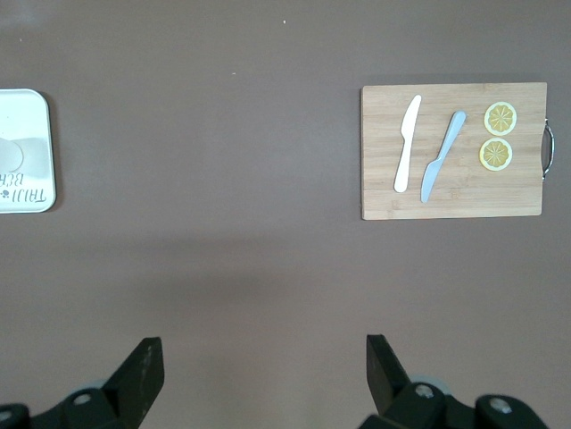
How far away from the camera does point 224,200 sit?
63.5cm

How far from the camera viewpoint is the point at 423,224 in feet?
2.094

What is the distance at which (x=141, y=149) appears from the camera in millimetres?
628

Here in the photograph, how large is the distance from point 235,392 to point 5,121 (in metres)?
0.658

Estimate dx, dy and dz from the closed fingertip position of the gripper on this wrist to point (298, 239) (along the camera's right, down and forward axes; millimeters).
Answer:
(31, -17, 477)

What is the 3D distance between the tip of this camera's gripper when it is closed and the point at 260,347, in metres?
0.530

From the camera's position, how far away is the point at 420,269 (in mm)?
645

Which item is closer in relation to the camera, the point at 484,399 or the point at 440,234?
the point at 484,399

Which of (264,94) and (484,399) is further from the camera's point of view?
(264,94)

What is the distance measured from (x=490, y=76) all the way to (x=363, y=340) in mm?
536

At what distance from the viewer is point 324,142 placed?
0.626 meters

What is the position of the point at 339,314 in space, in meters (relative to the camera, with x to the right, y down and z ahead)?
(0.098, 0.185, 0.652)

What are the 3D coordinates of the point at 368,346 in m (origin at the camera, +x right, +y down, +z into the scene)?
(0.035, 0.056, 0.148)

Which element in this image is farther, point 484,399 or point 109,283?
point 109,283

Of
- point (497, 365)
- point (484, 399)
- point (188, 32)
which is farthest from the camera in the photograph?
point (497, 365)

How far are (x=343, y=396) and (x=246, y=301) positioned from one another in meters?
0.265

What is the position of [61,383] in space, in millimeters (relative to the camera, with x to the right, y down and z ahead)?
(-439, 325, 663)

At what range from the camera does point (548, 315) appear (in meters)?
0.652

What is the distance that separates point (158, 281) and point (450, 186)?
56.5cm

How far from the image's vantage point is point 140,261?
25.36 inches

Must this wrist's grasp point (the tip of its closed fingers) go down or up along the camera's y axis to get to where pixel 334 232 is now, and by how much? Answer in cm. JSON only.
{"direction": "up", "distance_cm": 2.9}

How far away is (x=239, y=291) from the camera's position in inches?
25.53

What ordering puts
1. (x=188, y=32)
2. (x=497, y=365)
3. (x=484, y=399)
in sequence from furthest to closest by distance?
(x=497, y=365) → (x=188, y=32) → (x=484, y=399)

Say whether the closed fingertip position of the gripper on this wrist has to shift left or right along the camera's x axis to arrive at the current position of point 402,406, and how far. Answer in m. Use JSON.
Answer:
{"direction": "right", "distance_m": 0.044}

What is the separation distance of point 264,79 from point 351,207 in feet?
0.913

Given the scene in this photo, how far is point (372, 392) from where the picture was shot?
137 mm

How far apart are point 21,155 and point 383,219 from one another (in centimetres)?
66.9
